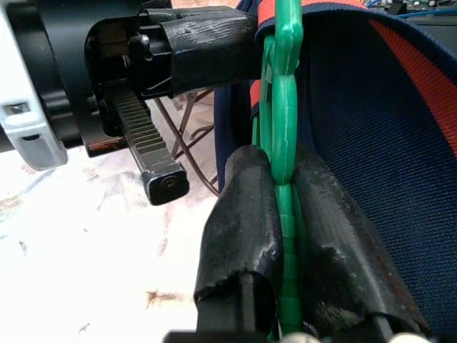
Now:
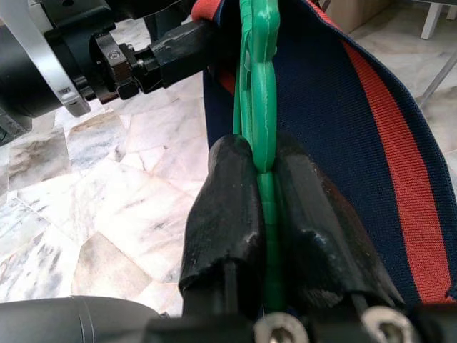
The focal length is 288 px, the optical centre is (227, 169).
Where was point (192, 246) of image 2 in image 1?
on the gripper
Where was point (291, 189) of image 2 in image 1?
on the gripper
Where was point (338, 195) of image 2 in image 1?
on the gripper
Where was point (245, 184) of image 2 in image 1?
on the gripper
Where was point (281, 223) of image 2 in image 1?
on the gripper
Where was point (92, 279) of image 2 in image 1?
out of view
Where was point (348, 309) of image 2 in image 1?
on the gripper
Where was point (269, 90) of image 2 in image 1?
moved
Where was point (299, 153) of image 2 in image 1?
on the gripper
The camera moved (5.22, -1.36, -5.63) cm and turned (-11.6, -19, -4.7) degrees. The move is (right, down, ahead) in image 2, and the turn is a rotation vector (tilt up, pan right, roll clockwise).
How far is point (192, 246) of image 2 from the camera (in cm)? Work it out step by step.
In image 1: it moves with the camera, so can't triangulate
Depth by eye ≈ 6.2 cm
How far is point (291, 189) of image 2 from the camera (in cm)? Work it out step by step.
In image 1: it moves with the camera, so can't triangulate
Depth by eye ≈ 6.2 cm
